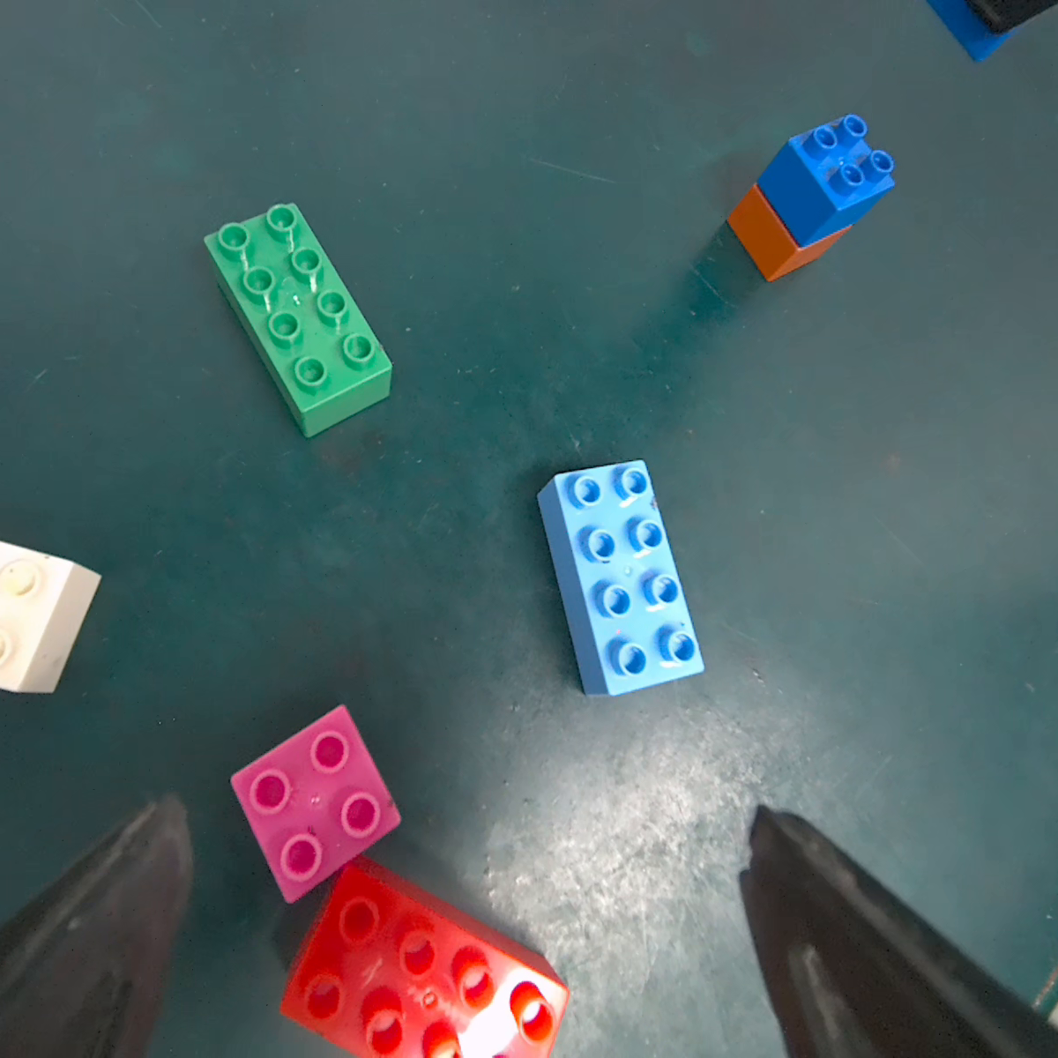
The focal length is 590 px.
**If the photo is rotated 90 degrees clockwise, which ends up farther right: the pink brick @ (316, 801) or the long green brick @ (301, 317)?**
the long green brick

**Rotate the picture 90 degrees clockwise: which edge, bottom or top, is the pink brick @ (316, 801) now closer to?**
top

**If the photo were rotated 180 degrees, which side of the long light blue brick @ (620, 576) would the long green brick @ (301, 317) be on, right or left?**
right

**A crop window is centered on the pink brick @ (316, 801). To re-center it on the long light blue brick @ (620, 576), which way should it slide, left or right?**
right

